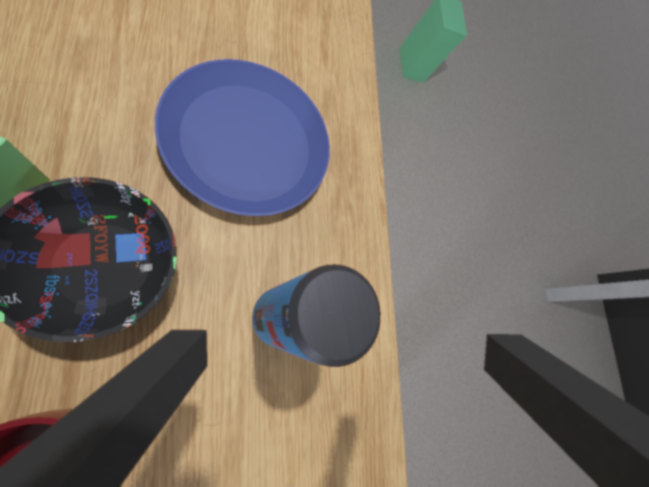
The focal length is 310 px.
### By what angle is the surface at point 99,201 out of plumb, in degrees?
28

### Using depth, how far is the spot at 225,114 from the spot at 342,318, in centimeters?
24

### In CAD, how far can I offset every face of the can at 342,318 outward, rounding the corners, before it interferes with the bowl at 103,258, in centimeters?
7

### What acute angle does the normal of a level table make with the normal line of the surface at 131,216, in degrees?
52

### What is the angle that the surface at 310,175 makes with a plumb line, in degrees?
51

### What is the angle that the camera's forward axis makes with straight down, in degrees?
25

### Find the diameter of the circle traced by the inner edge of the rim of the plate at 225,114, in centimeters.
16

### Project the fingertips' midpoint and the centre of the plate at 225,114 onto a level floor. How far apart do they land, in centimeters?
18

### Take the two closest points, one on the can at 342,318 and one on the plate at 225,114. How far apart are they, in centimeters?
6

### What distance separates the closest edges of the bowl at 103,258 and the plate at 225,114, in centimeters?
3

